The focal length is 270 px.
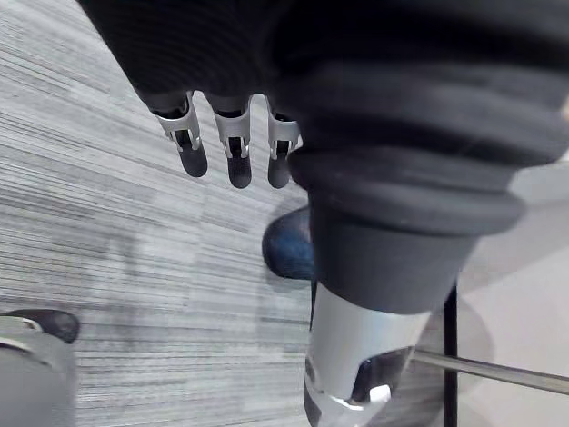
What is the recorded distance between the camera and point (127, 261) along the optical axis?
52.7 cm

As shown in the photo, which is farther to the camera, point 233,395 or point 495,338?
point 495,338

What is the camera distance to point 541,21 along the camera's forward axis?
35mm

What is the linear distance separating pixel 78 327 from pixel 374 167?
59.6 cm

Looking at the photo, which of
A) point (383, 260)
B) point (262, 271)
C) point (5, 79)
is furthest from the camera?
point (262, 271)

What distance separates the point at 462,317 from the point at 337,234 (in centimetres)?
125.4

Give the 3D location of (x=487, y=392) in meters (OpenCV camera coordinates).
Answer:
(0.708, 0.623, 0.918)

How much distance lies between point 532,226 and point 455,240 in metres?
1.256

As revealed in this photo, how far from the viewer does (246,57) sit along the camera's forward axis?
6.3 centimetres

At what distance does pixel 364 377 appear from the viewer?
0.083 m

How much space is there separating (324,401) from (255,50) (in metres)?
0.106

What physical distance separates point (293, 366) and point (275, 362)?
0.056m

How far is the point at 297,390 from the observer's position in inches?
27.29

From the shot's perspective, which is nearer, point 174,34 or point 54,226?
point 174,34

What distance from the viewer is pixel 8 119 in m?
0.461

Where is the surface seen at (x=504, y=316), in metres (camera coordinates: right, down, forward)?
(0.771, 0.361, 0.932)

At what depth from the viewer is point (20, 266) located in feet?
1.459

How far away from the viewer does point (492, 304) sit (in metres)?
0.976

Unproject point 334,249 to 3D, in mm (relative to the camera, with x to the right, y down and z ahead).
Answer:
(12, 9, 66)

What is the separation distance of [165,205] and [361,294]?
22.61 inches

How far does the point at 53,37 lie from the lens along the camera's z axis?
0.512 meters

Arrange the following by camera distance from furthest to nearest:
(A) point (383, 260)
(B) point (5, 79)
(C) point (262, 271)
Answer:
(C) point (262, 271) > (B) point (5, 79) > (A) point (383, 260)

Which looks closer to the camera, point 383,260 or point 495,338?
point 383,260
